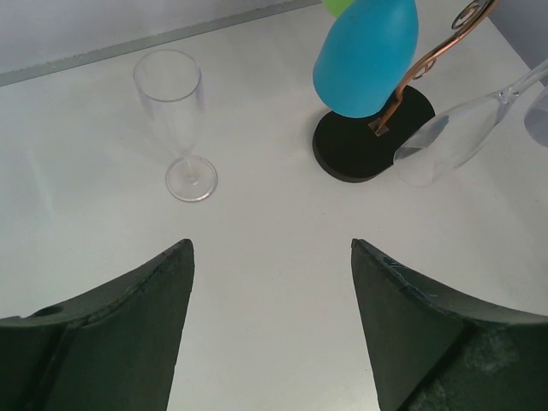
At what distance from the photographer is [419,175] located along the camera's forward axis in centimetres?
34.7

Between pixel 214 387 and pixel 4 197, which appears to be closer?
pixel 214 387

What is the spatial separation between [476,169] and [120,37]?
2.000 ft

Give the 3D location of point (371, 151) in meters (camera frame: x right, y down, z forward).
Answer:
(0.142, -0.083, 0.499)

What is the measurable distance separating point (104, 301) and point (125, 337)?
0.010m

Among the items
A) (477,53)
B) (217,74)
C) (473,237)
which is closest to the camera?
(473,237)

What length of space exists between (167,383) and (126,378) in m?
0.035

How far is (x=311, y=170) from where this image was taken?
0.494 metres

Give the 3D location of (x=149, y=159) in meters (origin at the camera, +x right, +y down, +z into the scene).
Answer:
(-0.178, -0.065, 0.466)

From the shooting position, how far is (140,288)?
9.2 cm

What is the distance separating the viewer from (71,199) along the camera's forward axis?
0.433 metres

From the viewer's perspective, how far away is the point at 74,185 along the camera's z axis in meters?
0.440

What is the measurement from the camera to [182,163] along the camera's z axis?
0.468m

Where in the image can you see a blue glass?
(367, 51)

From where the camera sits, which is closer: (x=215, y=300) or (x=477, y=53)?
(x=215, y=300)

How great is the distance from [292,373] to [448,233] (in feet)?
0.981

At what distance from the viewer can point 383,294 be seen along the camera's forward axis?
106 mm

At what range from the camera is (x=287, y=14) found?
1.941 ft

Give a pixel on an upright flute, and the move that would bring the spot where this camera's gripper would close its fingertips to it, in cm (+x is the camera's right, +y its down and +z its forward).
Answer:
[175,111], offset (-8.1, -9.6, 12.5)
